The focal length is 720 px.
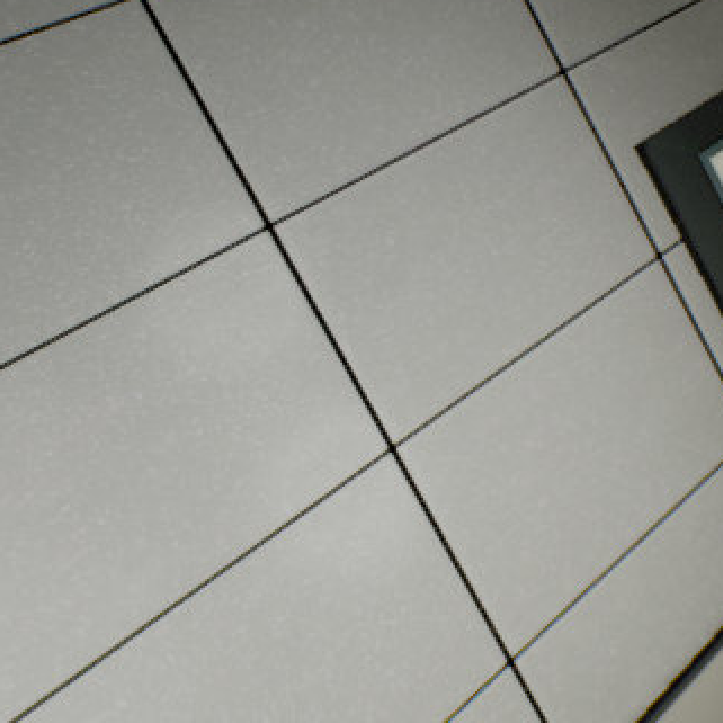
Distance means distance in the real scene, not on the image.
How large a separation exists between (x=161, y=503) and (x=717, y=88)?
1658 mm

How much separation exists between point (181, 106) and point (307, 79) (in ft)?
0.86

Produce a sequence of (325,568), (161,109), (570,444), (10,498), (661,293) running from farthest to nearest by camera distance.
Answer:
(661,293) → (570,444) → (325,568) → (161,109) → (10,498)

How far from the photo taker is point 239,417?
1.31 m

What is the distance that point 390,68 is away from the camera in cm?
144

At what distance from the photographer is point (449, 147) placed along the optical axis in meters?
1.49

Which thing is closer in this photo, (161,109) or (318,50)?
(161,109)

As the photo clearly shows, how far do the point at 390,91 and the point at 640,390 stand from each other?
872mm

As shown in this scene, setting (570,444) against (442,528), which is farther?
(570,444)

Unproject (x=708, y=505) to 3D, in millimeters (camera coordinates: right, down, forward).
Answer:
(791, 317, 1731)

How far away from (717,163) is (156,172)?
13.4 feet

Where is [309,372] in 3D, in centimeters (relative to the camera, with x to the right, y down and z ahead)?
(-10, 1, 136)

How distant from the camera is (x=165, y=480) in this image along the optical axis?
4.13 ft

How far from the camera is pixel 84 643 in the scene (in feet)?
3.96

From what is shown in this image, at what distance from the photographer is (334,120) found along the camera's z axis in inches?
54.7

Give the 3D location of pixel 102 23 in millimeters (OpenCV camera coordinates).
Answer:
(-468, -611, 1218)

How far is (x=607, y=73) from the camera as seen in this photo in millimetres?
1664

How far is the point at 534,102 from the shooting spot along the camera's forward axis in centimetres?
158

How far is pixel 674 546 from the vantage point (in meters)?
1.69

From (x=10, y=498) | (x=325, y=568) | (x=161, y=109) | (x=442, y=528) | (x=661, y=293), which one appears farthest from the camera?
(x=661, y=293)

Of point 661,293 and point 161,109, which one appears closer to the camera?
point 161,109

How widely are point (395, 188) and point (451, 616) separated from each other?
0.84 m

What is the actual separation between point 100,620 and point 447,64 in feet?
4.10
